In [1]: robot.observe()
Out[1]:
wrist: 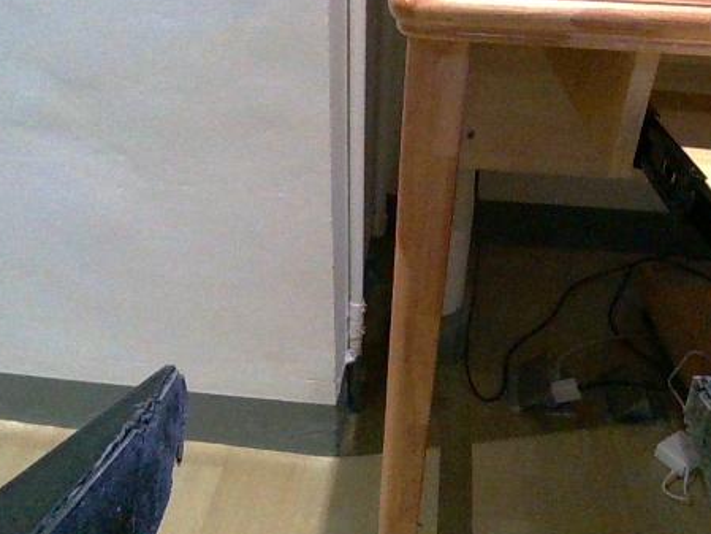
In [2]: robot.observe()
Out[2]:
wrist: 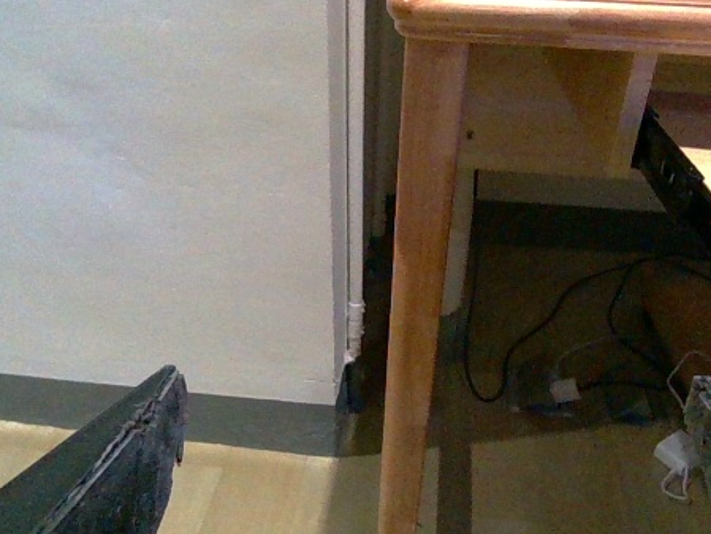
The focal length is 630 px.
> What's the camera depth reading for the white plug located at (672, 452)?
1019 millimetres
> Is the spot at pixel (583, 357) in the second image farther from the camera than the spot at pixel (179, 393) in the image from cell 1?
Yes
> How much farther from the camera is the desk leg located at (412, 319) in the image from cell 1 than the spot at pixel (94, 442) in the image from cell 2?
401 millimetres
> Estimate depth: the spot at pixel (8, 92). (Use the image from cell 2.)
734 millimetres
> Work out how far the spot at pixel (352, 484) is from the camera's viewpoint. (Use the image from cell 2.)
976 millimetres
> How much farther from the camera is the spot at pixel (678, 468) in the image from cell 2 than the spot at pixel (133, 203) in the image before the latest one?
206 millimetres
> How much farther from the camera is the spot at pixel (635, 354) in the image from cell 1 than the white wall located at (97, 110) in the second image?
532 millimetres
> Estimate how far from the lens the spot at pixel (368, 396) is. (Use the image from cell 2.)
1134 millimetres
